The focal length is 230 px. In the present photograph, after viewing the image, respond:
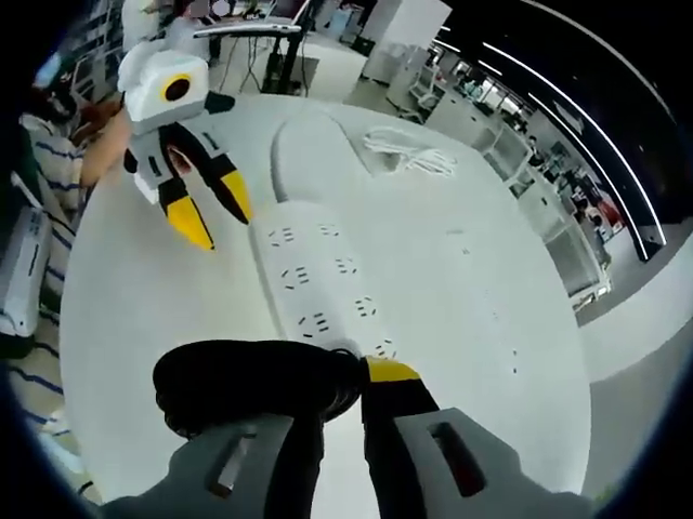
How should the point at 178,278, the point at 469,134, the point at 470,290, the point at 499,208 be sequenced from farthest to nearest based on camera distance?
the point at 469,134, the point at 499,208, the point at 470,290, the point at 178,278

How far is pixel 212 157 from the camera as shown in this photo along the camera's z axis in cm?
15.7

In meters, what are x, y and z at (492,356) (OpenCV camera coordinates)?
(0.218, 0.143, 0.266)

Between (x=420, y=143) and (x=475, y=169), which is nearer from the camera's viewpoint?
(x=420, y=143)

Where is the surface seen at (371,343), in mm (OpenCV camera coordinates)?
(25, 77, 200)

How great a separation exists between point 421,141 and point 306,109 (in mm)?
266

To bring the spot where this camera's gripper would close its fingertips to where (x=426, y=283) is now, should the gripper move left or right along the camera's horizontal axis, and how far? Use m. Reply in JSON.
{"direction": "right", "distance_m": 0.096}

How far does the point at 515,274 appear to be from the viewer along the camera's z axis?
39.8 centimetres

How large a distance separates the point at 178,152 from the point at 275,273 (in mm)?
159

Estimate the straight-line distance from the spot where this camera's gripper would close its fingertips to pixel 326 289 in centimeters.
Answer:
9.6

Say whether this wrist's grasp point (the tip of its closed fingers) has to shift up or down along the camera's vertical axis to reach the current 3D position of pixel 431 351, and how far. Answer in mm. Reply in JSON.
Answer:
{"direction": "down", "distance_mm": 53}

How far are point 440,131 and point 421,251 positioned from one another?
267.4 centimetres

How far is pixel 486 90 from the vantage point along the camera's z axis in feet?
9.33

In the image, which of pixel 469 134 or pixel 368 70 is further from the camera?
pixel 368 70

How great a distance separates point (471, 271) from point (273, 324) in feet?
1.02

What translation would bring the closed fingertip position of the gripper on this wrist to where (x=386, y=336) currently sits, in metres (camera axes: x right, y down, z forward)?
(0.029, 0.021, 0.085)

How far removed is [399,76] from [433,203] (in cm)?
364.0

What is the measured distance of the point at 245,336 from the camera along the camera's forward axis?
0.605 feet

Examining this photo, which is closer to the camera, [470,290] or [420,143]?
[470,290]

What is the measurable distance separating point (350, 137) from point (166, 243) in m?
0.38

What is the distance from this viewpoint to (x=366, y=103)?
100.85 inches

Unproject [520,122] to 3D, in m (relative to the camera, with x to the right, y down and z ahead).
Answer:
(3.387, -2.635, 2.845)

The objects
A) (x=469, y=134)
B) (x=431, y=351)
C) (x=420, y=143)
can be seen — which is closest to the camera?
(x=431, y=351)

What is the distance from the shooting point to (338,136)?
40.9 cm

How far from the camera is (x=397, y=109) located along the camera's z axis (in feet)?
9.34

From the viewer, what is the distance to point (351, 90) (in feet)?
5.27

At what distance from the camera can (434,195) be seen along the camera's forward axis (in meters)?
0.41
